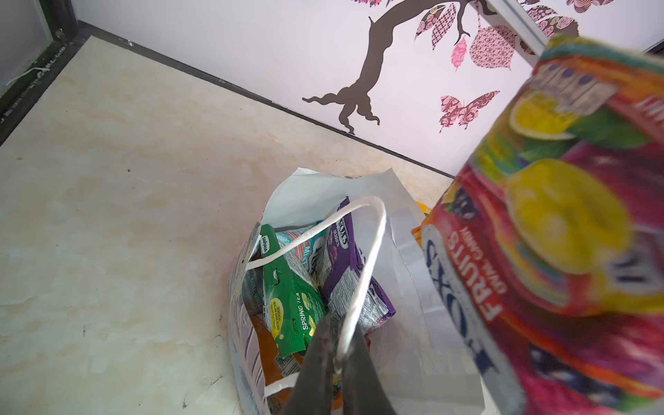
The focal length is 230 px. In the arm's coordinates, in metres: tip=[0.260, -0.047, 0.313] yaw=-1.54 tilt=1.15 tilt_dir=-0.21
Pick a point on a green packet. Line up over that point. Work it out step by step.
Green packet: at (291, 298)
Where the gripper would land: (226, 364)
Gap right in the image ≈ 0.020 m
Gap up in the image ≈ 0.041 m
Image right, in the arm's axes = (cos(yaw), sin(yaw)) = (cos(-1.54), sin(-1.54)) = (0.031, -1.000)
Image up, in the arm's axes = (-sin(yaw), cos(yaw)) = (1.000, 0.031)
Move = gap right * image right + gap up * image up = 0.020 * (0.031, -1.000) + 0.041 * (1.000, 0.031) = (0.042, -0.019) m
New position = tip + move = (0.260, -0.047) + (0.042, -0.019) = (0.302, -0.066) m
Distance to move = sqrt(0.042^2 + (-0.019)^2) = 0.046 m
Lined up before the move (within 0.02 m)? 0.046 >= 0.02, so no
